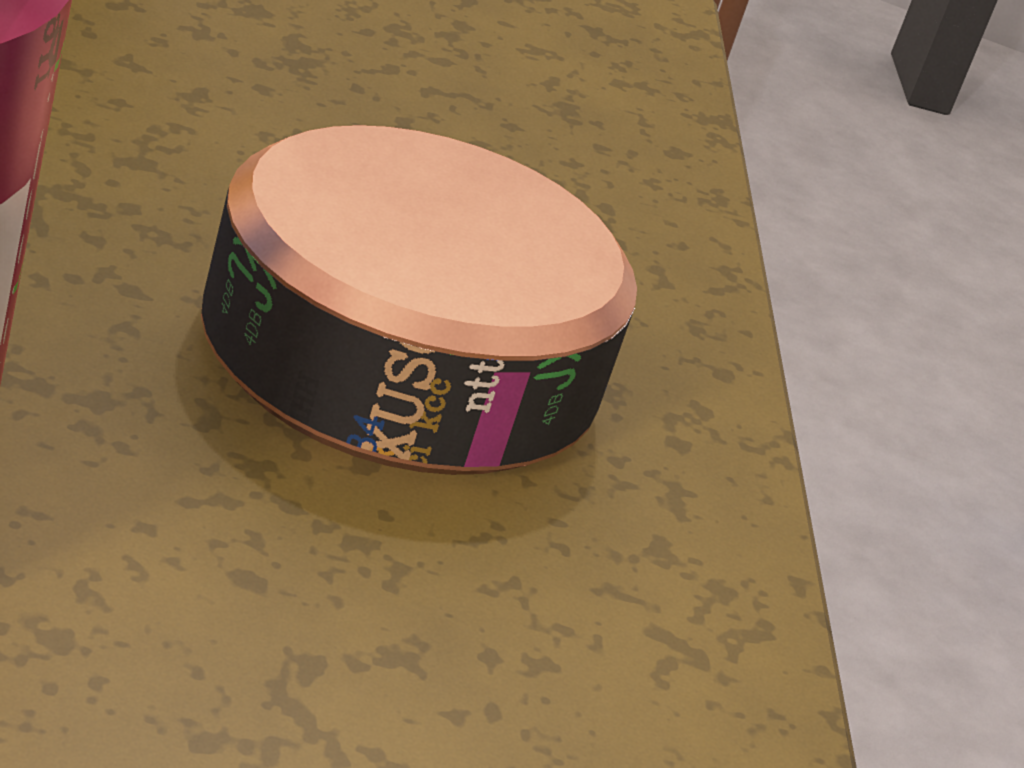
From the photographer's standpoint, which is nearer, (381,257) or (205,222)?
(381,257)

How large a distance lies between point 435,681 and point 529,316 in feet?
0.258

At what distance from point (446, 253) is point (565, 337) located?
0.100 ft

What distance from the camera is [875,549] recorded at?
6.373ft

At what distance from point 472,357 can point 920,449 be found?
1740 millimetres

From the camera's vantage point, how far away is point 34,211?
1.567ft

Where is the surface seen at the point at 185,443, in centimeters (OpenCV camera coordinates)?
(-6.2, 1.1, 42.2)

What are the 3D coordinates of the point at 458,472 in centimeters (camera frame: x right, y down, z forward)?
(-1.0, 1.7, 43.4)

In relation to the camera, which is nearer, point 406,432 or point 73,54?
point 406,432

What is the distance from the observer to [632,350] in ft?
1.635

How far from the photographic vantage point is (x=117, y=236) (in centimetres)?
47.8

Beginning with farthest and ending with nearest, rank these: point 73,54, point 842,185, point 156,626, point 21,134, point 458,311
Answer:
1. point 842,185
2. point 73,54
3. point 458,311
4. point 156,626
5. point 21,134

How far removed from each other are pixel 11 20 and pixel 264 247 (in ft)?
0.401

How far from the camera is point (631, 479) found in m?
0.454

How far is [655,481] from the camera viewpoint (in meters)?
0.456

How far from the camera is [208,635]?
14.84 inches

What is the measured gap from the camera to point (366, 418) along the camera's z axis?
424 millimetres
